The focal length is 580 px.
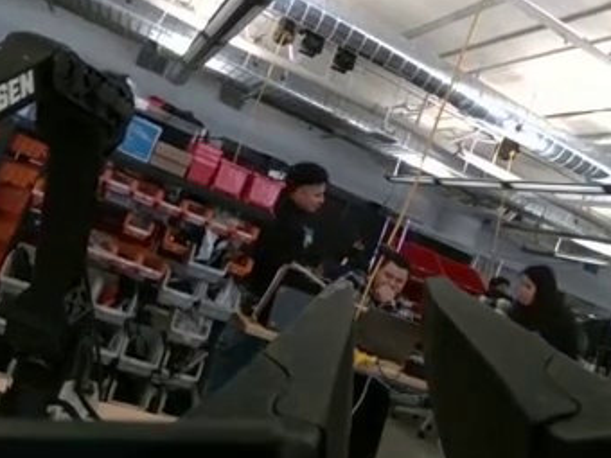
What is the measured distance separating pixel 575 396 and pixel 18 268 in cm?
239.4

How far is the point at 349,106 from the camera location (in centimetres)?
480.5

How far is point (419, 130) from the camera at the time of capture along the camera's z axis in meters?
4.931

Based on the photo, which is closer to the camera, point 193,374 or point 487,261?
point 193,374

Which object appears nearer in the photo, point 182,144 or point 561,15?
point 182,144

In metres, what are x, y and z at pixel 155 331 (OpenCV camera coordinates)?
(-0.561, 0.382, 2.207)

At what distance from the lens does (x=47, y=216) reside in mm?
586

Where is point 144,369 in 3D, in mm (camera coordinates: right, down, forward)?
(-584, 509, 2149)

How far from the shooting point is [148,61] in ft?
15.311

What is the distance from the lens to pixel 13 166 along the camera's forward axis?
2.270 m

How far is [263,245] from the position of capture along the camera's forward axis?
2.381 m

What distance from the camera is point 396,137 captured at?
193.50 inches

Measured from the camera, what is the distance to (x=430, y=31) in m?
4.034

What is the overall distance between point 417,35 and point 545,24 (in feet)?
3.241

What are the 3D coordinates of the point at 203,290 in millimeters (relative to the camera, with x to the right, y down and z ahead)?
(-382, 229, 2220)

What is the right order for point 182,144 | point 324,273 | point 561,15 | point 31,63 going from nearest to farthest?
point 31,63 < point 182,144 < point 324,273 < point 561,15

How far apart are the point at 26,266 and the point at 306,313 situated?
2.354m

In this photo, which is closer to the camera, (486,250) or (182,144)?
(182,144)

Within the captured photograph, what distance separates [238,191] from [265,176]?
130 mm

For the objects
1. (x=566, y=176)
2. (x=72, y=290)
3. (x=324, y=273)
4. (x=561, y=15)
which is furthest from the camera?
(x=566, y=176)

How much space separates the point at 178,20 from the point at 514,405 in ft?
15.130

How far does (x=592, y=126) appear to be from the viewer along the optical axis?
14.740 feet

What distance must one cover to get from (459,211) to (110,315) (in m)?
3.750
